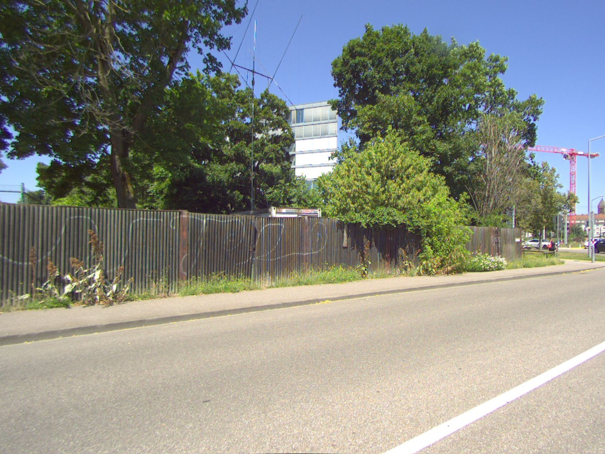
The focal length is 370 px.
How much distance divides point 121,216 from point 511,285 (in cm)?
1137

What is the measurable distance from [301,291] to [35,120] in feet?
38.1

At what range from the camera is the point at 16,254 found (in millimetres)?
7594

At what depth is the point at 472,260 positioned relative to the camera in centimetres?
1653

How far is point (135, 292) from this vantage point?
8.75m

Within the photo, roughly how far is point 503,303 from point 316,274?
530 cm

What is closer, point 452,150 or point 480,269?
point 480,269

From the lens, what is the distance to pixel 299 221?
38.8 feet

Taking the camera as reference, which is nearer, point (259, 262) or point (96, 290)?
point (96, 290)

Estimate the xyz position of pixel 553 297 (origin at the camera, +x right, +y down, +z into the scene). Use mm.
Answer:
(6248, 1688, 9262)

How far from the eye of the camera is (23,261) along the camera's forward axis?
763cm

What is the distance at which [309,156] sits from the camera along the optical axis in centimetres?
7977

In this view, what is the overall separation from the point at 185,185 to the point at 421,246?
23.7m

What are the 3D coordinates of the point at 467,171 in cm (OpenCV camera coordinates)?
(961, -311, 2167)

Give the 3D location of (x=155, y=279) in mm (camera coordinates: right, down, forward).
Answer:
(-3593, 1232, 9067)

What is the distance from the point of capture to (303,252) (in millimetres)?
11906

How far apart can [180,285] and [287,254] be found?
135 inches

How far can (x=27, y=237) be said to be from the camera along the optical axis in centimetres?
769

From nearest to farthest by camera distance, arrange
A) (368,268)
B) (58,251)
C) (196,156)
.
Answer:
(58,251) → (368,268) → (196,156)

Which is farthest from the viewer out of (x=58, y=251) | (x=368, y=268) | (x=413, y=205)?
(x=413, y=205)

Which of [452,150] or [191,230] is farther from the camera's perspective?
[452,150]

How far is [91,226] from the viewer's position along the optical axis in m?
8.41

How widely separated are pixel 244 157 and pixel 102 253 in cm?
2332
